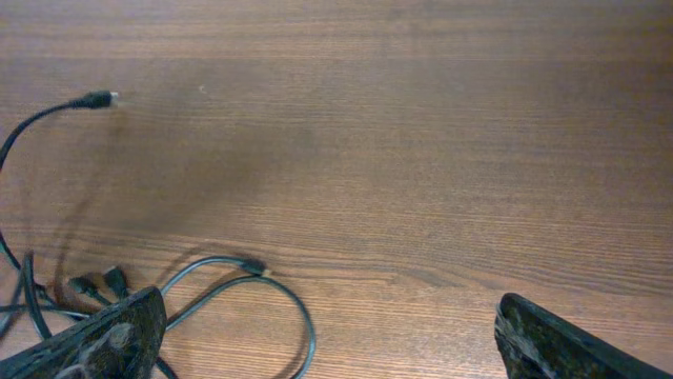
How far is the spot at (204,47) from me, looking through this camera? 46.2 centimeters.
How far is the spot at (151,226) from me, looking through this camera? 36.5 centimeters.
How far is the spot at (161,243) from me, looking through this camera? 35.7 centimeters.
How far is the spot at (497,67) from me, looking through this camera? 42.1 centimeters.
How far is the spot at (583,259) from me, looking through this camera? 32.7 centimeters.
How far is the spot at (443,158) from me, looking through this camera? 37.8 centimeters.
